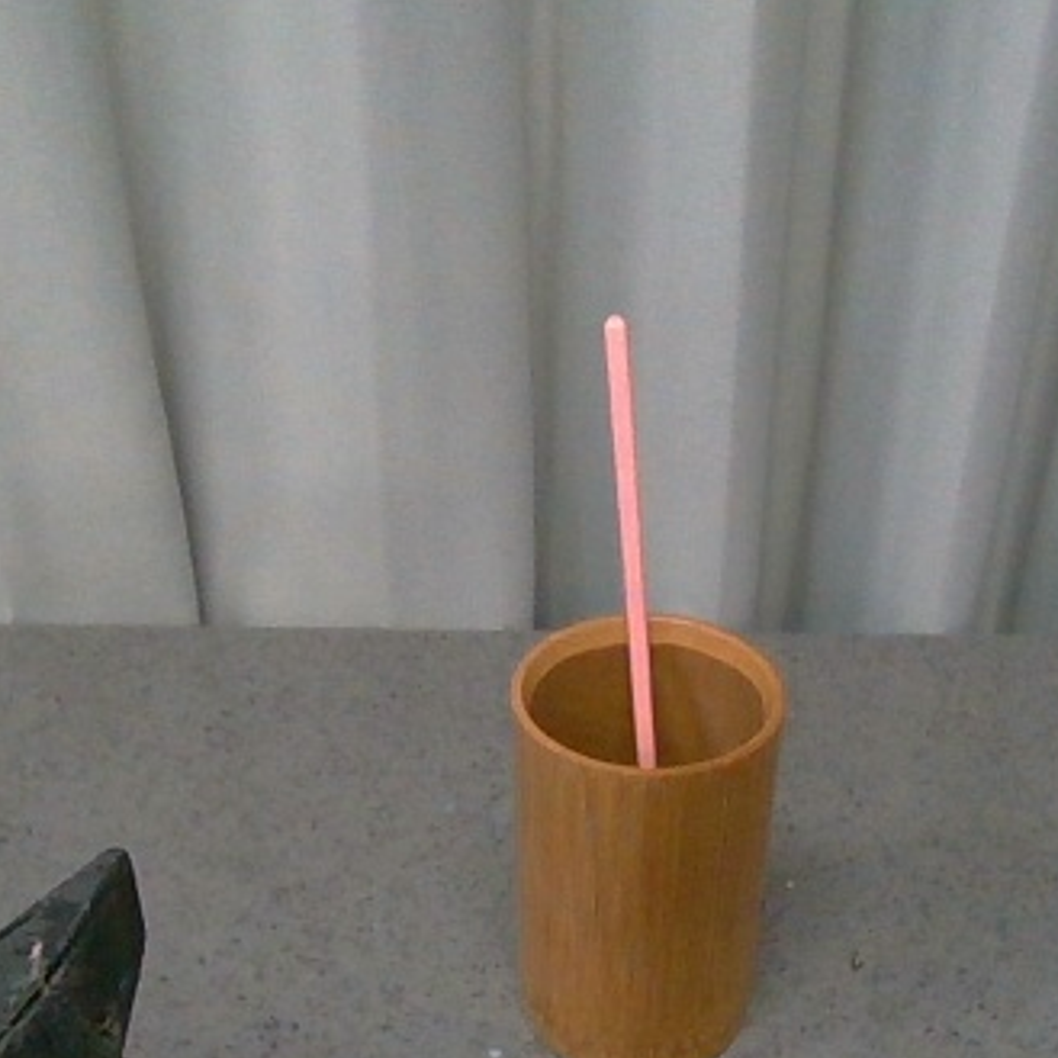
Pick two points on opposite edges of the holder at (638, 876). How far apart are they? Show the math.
True size ≈ 7.4 cm
Opposite edges: (517, 852), (765, 843)
Size in the image = sqrt((765 - 517)^2 + (852 - 843)^2) = 248 px
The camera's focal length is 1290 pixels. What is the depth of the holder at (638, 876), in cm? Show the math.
Depth = focal length * true size / size in the image = 1290 * 7.4 / 248 = 38.5 cm
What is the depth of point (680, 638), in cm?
41.3
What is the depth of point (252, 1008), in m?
0.44
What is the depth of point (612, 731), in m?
0.42
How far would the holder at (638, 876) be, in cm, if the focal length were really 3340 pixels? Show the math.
Depth = focal length * true size / size in the image = 3340 * 7.4 / 248 = 99.7 cm
